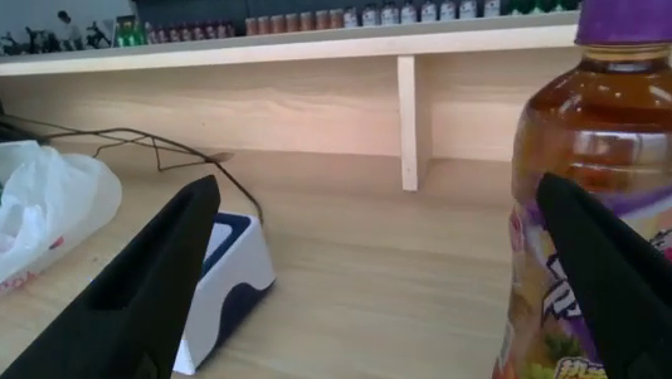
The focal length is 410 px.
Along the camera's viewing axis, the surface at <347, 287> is 34.9cm out.
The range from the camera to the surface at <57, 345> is 6.8cm.
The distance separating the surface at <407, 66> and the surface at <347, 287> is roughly 23.3cm.
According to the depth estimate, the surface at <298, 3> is 218.6cm from the camera.
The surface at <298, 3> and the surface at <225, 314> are 216.7cm apart.
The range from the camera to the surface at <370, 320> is 31.1cm.
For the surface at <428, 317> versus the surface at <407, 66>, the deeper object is the surface at <407, 66>.
